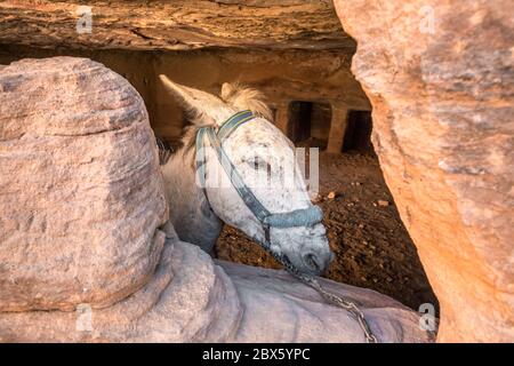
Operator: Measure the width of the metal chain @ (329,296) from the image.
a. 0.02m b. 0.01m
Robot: a.
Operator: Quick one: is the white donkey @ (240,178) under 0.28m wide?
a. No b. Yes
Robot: a.
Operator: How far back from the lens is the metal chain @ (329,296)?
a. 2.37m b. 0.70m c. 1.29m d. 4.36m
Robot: c.
